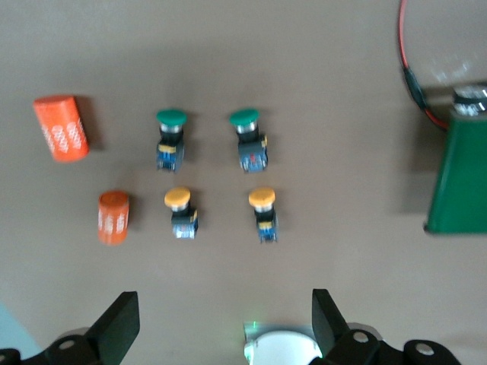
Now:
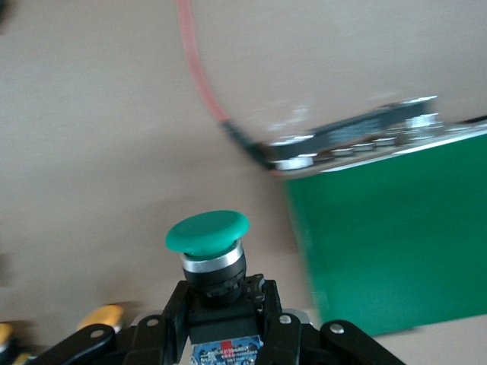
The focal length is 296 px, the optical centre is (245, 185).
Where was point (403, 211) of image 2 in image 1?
out of view
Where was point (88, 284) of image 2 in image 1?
[254, 172]
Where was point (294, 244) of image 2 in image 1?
[416, 166]
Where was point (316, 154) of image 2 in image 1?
out of view
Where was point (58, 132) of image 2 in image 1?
[273, 53]
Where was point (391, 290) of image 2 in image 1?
out of view
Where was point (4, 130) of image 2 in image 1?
[232, 45]
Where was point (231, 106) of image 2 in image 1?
[415, 53]
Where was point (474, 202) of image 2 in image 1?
out of view
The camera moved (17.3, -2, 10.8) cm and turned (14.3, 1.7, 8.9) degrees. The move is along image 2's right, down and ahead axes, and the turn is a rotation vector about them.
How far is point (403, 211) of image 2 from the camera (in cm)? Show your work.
Match in image 1: out of view, so can't triangulate
Depth ~ 20.7 cm
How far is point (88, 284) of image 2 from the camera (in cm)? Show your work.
Match in image 1: (254, 172)
Lens distortion: small
With the camera's turn undone = (254, 172) rotated by (-14.3, -1.7, -8.9) degrees = (249, 246)
Disparity in x = 249 - 88 = 161 px
Pixels from centre = 249 - 245 = 4 px
Depth = (focal length * move right - pixels from centre * move ahead) / disparity = (296 * 17.3 - 4 * 10.8) / 161 = (5120.8 - 43.2) / 161 = 5077.6 / 161 = 31.5 cm
